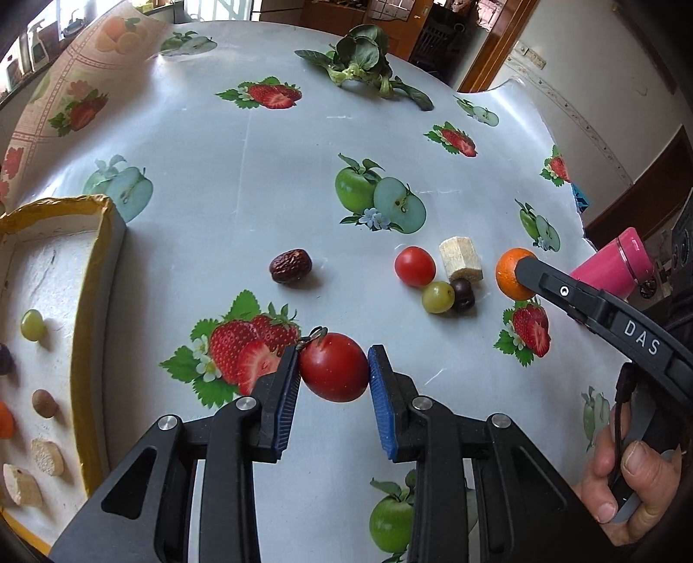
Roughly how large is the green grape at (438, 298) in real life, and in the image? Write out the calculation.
Real size ≈ 2.3 cm
Edges: (438, 281), (438, 313)
Size in the image = 313 - 281 = 32 px
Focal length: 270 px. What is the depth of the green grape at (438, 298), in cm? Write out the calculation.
Distance from the camera = focal length × real size / size in the image = 270 × 2.3 / 32 = 19.4 cm
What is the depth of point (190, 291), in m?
0.167
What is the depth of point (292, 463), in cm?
13.5
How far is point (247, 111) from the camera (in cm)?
22.1
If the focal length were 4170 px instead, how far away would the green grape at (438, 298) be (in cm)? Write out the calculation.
Distance from the camera = focal length × real size / size in the image = 4170 × 2.3 / 32 = 299.7 cm
